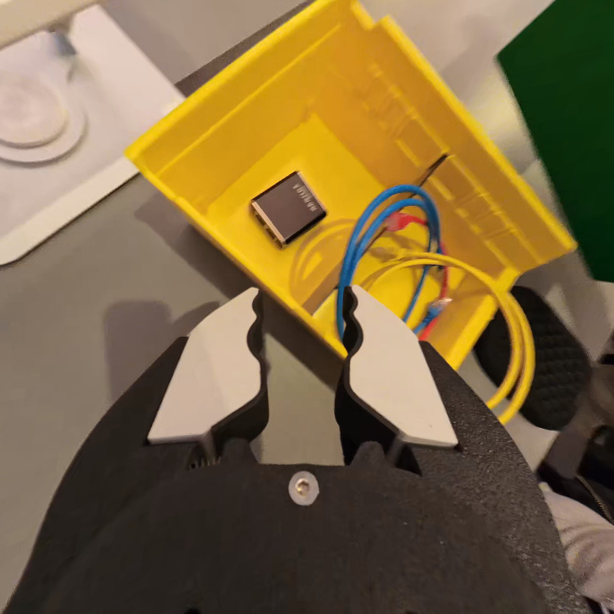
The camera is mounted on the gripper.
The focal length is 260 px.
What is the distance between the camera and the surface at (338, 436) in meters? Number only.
0.270
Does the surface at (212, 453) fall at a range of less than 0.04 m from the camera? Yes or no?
No
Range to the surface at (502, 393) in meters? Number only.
0.238
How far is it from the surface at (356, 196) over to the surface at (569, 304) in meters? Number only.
0.347
